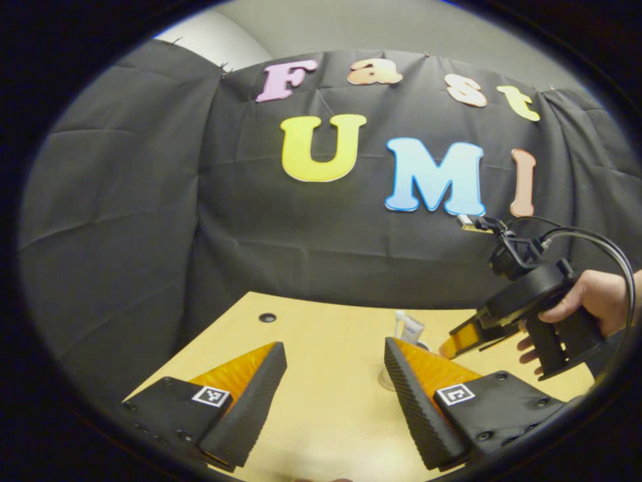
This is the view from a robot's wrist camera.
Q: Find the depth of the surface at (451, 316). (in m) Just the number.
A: 0.660
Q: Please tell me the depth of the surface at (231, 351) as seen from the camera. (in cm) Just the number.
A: 47.3
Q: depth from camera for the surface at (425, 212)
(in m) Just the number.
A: 0.733
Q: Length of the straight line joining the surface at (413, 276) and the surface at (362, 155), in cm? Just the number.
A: 57.8
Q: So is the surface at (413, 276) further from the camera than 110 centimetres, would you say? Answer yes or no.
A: no
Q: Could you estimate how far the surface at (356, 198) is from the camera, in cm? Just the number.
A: 80.0
